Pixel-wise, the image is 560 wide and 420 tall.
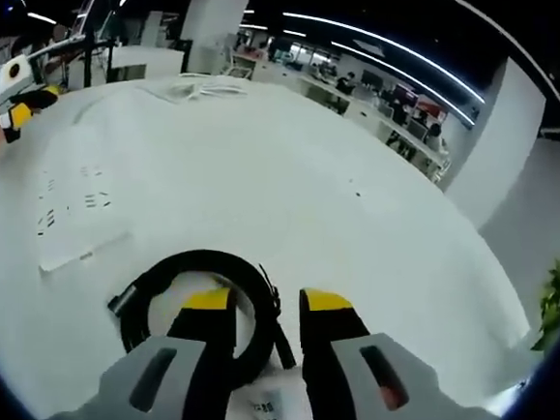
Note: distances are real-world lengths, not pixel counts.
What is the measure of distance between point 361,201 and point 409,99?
5.012 meters

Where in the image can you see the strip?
[50,223]

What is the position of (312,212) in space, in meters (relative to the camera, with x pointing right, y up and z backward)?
(0.039, -0.003, -0.238)

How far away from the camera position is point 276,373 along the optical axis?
98mm

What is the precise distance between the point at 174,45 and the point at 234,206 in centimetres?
512.2

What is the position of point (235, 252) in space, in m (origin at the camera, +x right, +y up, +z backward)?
(-0.037, -0.035, -0.164)

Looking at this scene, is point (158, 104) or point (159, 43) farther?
point (159, 43)

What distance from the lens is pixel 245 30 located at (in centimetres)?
361.4

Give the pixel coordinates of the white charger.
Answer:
[266,407]

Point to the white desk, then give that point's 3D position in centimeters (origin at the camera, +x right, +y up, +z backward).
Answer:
(280, 173), at (0.0, 4.9, -27.5)

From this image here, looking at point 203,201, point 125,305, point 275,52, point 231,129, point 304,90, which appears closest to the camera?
point 125,305

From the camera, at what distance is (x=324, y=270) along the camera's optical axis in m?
0.181

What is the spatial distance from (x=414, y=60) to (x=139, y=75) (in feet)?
16.006

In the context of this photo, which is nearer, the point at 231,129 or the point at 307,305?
the point at 307,305

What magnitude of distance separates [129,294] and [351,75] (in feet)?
17.930

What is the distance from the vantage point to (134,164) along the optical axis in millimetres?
192

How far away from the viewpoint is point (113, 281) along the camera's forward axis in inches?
4.14

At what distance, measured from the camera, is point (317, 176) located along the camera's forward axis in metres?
0.306

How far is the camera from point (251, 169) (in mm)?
259

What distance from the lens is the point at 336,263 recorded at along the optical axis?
0.192 m
